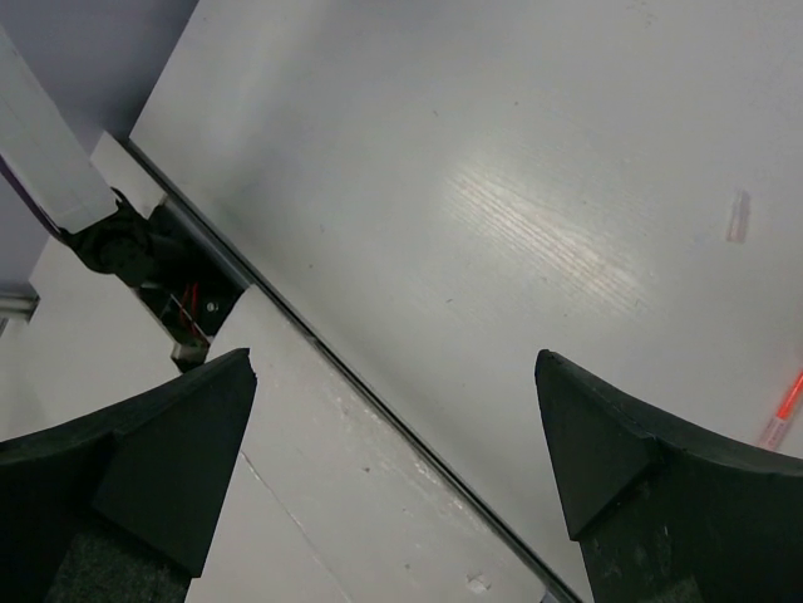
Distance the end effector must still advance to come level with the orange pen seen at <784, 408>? 2.6in
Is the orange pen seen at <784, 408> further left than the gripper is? no
